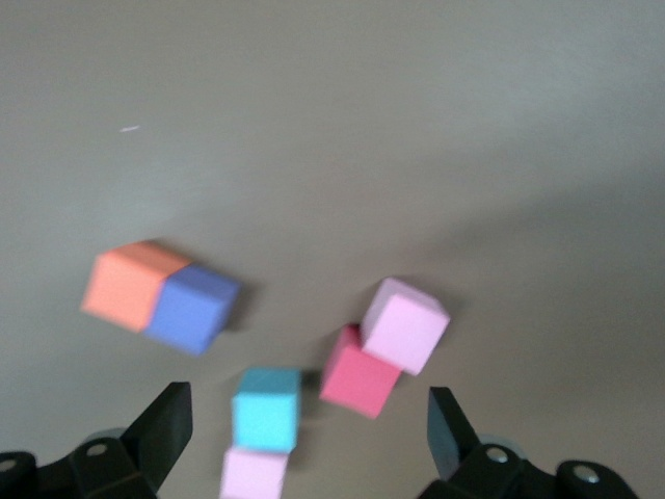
### If this shot were printed on clear film and looked at from the back, would the pink cube at [253, 475] appear on the left or right of the placed red block at [128, 278]? Return JSON.
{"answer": "left"}

### Which arrow key, left or right, moves a cursor on this image from the pink block at [405, 322] toward the light blue block at [266, 399]? Return JSON.
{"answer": "left"}

### The arm sets a ruler down so it separates the light blue block at [266, 399] from the pink block at [405, 322]. Which side of the ruler is the light blue block at [266, 399] on in the image, right or left? Return JSON.
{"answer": "left"}

### Calling sorted(objects, key=lambda o: o.y) on pixel coordinates with y pointing down, which is first, the pink cube at [253, 475] or the placed red block at [128, 278]? Return JSON.
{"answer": "the placed red block"}

### Scanning the photo from the right edge inward, does the placed red block at [128, 278] show up later than the pink cube at [253, 475]? Return JSON.
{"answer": "yes"}

### Suppose the image is mirrored top-to-bottom; is the light blue block at [266, 399] then positioned higher in it than the placed red block at [128, 278]? Return JSON.
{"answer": "yes"}

